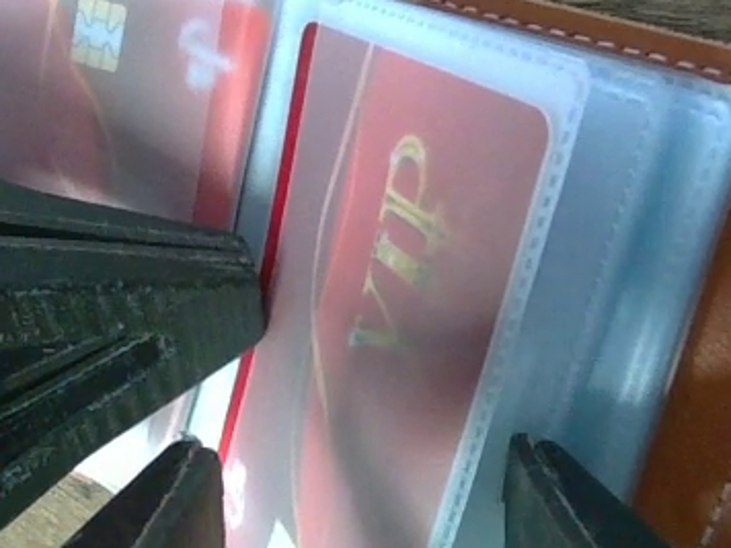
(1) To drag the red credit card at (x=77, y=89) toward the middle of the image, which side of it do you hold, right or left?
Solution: Right
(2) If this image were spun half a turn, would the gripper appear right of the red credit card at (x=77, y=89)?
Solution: No
